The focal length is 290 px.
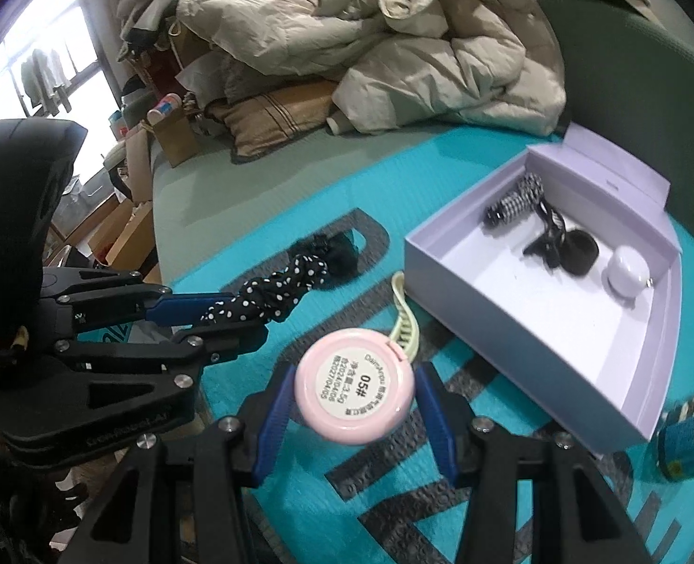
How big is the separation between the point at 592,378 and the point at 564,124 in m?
0.480

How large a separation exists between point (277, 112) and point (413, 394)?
518mm

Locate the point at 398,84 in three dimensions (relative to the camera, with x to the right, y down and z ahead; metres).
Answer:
(0.080, -0.321, 0.384)

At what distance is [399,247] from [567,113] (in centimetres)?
46.3

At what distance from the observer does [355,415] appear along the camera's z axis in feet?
0.327

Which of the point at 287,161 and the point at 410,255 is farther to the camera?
the point at 287,161

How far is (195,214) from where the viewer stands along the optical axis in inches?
15.60

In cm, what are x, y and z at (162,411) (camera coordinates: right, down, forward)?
(-6.1, 4.2, 7.4)

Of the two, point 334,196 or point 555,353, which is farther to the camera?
point 334,196

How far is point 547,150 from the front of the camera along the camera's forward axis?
0.890 feet

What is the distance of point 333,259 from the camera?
254mm

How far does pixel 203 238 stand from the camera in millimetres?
348

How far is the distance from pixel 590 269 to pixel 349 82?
0.454 m

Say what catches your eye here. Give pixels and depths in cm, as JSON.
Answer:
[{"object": "round pink compact", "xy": [355, 386], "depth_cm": 10.6}]

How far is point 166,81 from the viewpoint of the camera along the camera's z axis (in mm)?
591

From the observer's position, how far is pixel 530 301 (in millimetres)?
211

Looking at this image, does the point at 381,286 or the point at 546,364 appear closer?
the point at 546,364

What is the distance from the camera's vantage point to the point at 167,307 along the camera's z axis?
0.136 metres
